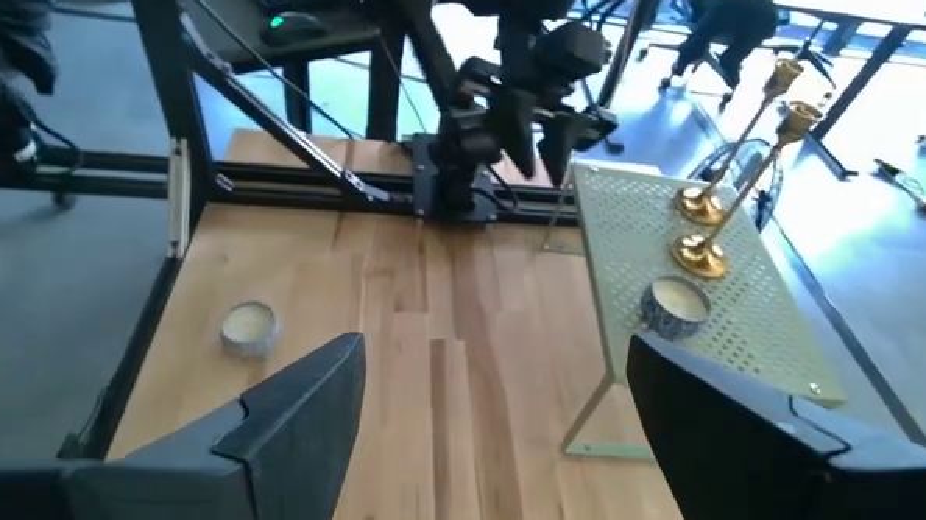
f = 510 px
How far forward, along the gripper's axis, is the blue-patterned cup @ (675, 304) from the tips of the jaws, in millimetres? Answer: around 346 millimetres
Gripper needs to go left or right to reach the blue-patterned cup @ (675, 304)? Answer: right
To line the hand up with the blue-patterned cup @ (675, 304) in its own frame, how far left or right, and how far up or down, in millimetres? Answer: right: 197 millimetres, down: 149 millimetres
